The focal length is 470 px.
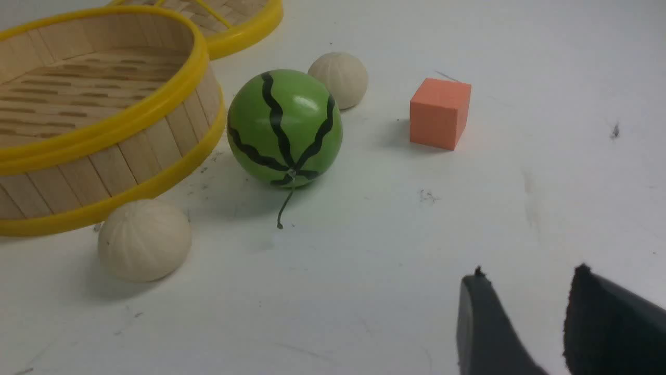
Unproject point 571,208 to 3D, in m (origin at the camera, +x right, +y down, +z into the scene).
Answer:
(0.134, 0.007, 0.279)

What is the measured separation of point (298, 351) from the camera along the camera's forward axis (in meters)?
0.23

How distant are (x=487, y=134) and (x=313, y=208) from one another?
139 mm

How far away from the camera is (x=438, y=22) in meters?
0.49

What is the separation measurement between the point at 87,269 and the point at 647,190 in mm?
339

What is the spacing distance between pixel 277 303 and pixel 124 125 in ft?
0.48

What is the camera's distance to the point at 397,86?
1.329 ft

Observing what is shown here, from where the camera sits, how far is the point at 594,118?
341mm

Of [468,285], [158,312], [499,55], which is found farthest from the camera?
[499,55]

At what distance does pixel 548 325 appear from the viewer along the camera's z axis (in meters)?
0.23

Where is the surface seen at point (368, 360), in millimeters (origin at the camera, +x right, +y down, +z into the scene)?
(12, 77, 222)

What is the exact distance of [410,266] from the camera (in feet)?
0.85

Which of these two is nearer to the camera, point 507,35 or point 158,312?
point 158,312

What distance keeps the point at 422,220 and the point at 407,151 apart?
70mm

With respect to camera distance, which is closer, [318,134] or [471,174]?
[318,134]

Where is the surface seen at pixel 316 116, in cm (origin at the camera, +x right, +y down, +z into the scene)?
(-1.6, -4.7, 27.7)

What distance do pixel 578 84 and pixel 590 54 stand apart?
0.05 m

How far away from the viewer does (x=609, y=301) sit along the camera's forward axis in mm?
94

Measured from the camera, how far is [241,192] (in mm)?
323

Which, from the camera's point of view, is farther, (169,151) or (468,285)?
(169,151)

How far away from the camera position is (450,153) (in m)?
0.33

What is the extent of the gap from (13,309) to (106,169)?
95 mm

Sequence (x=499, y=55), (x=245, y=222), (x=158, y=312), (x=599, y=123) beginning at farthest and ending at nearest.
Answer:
(x=499, y=55)
(x=599, y=123)
(x=245, y=222)
(x=158, y=312)
